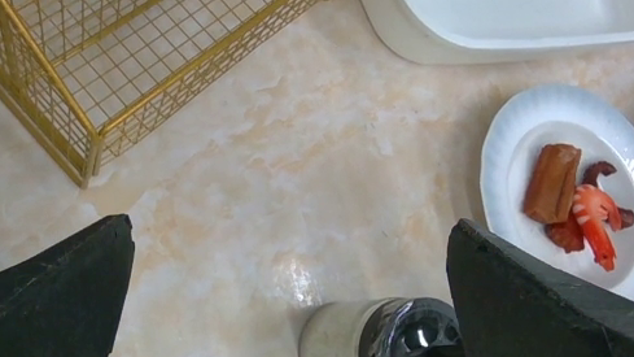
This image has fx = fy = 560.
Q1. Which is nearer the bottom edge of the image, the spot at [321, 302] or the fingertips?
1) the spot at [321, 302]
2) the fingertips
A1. 1

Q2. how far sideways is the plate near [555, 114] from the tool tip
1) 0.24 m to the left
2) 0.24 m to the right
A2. 2

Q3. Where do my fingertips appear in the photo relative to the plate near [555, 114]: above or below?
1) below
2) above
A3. 1

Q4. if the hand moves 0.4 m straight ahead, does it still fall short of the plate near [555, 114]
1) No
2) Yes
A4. 1

